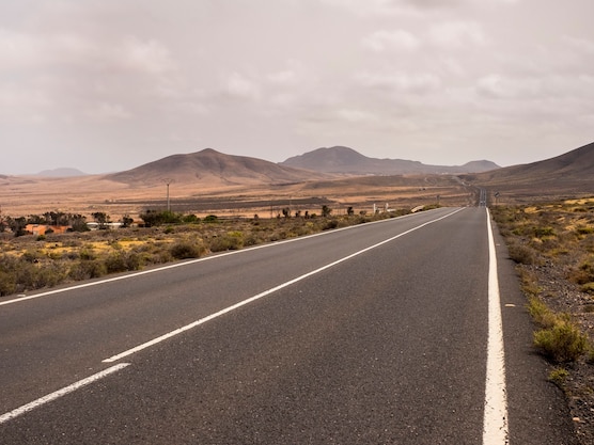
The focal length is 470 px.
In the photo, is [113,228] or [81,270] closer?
[81,270]

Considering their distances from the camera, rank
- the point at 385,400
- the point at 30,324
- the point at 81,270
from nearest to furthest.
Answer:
1. the point at 385,400
2. the point at 30,324
3. the point at 81,270

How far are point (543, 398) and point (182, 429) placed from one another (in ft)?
10.5

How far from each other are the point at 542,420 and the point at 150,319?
5.28 m

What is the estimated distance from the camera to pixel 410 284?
9807 millimetres

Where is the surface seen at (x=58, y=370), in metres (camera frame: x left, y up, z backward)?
(2.50, -1.55, -4.95)

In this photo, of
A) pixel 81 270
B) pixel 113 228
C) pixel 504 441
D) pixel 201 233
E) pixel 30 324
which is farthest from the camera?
pixel 113 228

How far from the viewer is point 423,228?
25.9 meters

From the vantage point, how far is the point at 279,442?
11.4ft

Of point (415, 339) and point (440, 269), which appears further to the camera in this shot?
point (440, 269)

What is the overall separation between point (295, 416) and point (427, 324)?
11.1 feet

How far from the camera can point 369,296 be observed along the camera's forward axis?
28.6 ft

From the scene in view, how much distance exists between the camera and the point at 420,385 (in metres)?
4.55

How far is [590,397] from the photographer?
4407 mm

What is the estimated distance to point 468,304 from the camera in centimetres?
809

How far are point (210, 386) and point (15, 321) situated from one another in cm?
429

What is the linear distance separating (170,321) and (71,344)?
1.41 metres

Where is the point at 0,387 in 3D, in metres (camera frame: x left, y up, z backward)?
(2.83, -1.58, -4.53)

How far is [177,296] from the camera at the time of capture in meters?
8.85

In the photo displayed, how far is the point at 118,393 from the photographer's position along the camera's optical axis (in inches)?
171

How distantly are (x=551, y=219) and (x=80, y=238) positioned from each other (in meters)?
39.5

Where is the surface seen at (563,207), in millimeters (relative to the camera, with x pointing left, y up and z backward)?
(-32923, 1833, -58426)

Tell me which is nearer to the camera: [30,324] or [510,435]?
[510,435]
